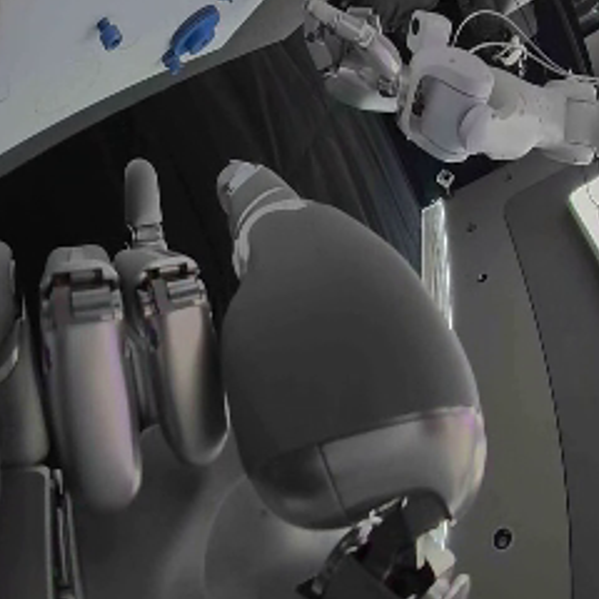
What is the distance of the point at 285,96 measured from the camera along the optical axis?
1.31m

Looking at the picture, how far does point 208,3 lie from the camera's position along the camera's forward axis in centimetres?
26.0

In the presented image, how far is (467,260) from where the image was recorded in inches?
90.22

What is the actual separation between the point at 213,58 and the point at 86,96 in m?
0.30

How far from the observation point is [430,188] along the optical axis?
2983 mm

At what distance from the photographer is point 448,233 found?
2.65 m

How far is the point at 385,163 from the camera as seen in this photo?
2553mm

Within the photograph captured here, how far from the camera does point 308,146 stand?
4.654ft

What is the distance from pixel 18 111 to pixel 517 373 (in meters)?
1.97

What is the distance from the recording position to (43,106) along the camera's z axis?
186 millimetres

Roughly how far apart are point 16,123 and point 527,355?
201.5 cm

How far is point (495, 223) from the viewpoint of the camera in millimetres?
2318

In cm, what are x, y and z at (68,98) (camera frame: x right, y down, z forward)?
(-19.0, -12.9, 20.9)

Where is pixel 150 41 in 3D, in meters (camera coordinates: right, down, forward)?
(-0.129, -0.183, 0.238)

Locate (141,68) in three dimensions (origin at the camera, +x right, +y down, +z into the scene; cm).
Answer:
(-15.9, -18.6, 27.7)

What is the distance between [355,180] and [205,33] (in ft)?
5.47
